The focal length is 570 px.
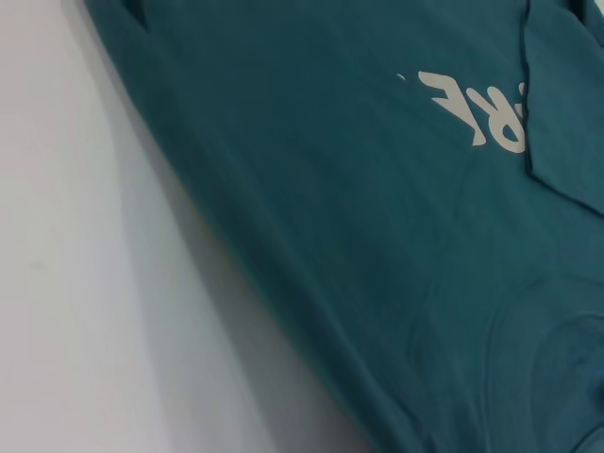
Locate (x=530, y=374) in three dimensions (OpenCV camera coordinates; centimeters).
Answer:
(10.9, 6.7, 27.0)

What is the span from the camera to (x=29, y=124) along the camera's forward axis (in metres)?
0.22

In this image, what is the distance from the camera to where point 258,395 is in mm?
207

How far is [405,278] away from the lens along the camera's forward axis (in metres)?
0.26

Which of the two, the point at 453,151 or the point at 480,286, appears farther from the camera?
the point at 453,151

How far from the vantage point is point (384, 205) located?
0.911ft

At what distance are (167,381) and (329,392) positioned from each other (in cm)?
6.3

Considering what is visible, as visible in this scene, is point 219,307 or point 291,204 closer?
point 219,307

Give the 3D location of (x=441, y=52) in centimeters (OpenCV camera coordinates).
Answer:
(9.3, -11.4, 37.1)

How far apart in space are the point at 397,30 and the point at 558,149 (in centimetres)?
13.0

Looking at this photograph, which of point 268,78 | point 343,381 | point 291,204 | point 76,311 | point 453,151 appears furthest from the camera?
point 453,151

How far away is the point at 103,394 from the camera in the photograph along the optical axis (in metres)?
0.18

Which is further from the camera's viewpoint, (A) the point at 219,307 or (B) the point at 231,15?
(B) the point at 231,15

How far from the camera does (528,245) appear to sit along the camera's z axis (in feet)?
1.03

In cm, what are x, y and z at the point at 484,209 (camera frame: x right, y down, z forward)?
(10.2, -1.2, 31.3)

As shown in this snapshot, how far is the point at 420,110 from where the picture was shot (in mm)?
329

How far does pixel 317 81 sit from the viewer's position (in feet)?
0.98

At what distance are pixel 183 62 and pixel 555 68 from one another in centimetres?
30.1

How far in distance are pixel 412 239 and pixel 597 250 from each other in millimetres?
140

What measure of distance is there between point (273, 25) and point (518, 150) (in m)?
0.17

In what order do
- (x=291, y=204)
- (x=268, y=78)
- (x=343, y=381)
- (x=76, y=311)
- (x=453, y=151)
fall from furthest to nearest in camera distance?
(x=453, y=151) → (x=268, y=78) → (x=291, y=204) → (x=343, y=381) → (x=76, y=311)

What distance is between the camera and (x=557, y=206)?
1.136 feet

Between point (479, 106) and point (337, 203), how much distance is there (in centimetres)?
15.1
